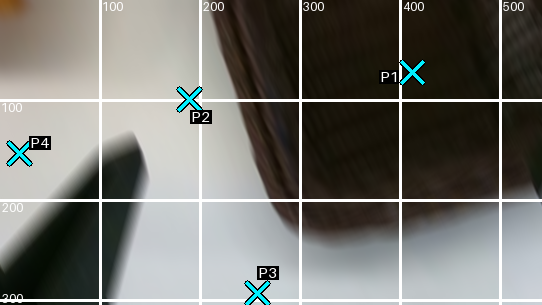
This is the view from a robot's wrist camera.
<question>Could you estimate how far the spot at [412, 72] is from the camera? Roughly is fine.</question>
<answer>35 cm</answer>
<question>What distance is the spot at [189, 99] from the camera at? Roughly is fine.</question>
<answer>36 cm</answer>
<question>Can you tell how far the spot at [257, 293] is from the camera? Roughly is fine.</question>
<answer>33 cm</answer>
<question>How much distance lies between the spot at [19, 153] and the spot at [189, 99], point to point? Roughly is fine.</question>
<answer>13 cm</answer>
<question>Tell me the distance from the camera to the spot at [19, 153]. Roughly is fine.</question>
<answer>36 cm</answer>
